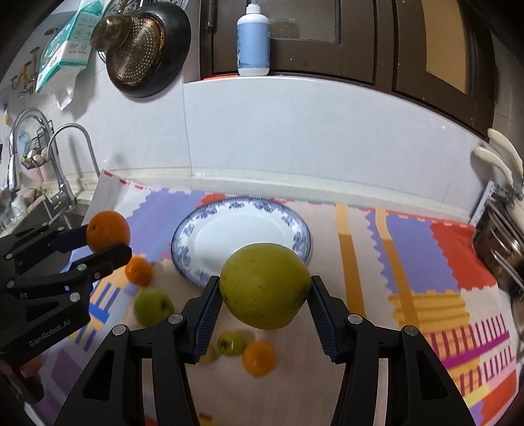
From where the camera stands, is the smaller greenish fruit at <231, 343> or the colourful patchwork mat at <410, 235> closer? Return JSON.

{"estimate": "smaller greenish fruit"}

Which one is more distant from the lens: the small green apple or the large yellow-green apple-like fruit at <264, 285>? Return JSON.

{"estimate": "small green apple"}

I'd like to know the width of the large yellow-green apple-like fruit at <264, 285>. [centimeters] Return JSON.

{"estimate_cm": 4.5}

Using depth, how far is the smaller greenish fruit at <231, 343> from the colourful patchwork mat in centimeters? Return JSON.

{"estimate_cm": 36.5}

